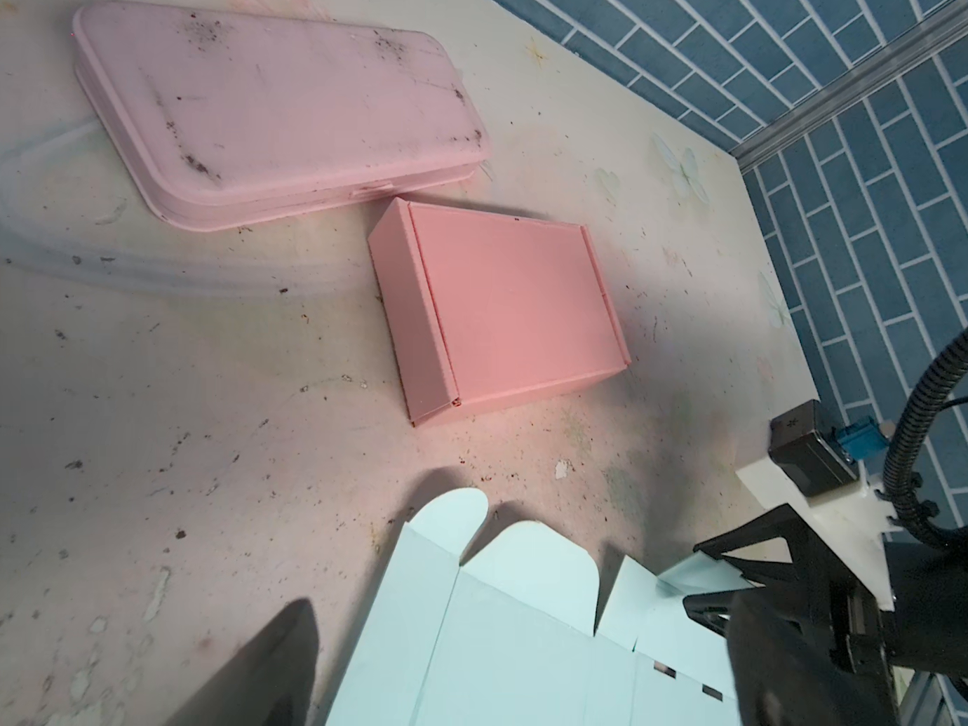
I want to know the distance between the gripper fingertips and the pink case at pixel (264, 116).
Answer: 230 millimetres away.
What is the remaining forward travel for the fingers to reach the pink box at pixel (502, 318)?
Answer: Roughly 178 millimetres ahead of the tips.
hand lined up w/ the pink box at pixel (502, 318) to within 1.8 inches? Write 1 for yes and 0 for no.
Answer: 1
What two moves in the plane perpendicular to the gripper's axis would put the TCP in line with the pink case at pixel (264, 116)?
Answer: Move the gripper 116 millimetres to the left and 78 millimetres up.
